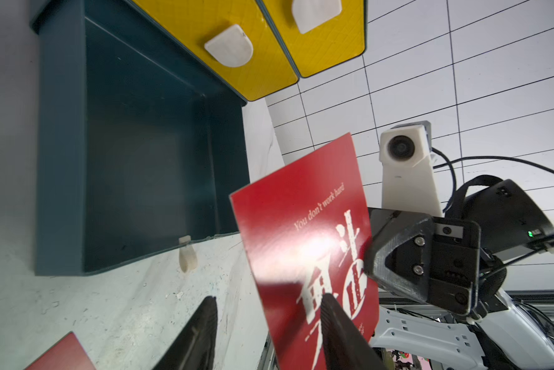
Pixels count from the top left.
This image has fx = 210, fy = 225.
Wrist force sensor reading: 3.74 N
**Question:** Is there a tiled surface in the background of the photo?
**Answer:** Yes, there is.

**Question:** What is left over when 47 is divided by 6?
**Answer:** Dividing 47 by 6 leaves a remainder of 5.

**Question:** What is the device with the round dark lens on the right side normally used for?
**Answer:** Capturing images or video

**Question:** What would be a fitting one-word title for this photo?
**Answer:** Robotics

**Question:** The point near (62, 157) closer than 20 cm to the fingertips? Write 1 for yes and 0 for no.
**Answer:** 1

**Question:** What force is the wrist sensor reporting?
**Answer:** The wrist sensor is reporting a force of 3.74 N.

